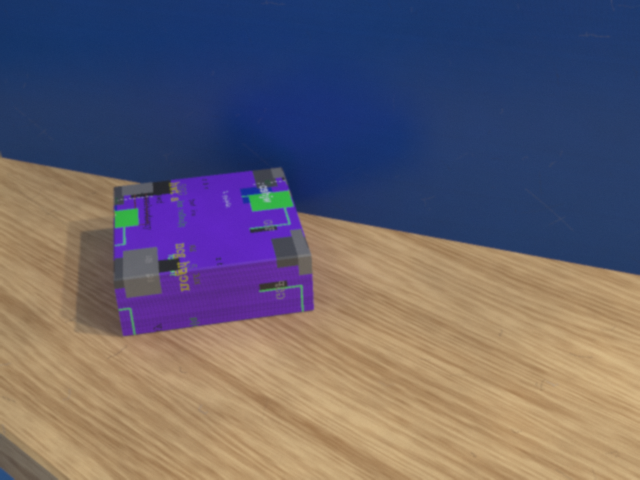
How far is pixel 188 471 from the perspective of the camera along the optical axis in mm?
352

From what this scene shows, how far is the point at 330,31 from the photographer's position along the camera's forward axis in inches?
17.85

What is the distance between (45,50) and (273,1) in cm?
15.3

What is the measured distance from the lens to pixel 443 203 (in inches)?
18.79

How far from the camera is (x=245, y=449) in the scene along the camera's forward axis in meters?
0.361

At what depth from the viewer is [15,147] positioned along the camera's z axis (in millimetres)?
579

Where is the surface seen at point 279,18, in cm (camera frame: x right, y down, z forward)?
(-2.0, -11.0, 46.1)

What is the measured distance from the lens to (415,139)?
0.465m

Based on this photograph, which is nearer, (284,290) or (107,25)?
(284,290)

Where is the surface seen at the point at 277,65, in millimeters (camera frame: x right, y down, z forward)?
(-22, -90, 475)

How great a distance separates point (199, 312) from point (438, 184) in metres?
0.140

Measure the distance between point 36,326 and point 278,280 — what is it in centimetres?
11.7

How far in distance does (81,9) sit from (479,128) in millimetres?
227

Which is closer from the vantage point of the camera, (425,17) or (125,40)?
(425,17)

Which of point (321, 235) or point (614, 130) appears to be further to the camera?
point (321, 235)

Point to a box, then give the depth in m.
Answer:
(208, 251), 0.425 m

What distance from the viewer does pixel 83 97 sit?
537 millimetres

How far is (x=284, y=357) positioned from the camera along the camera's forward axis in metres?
0.409
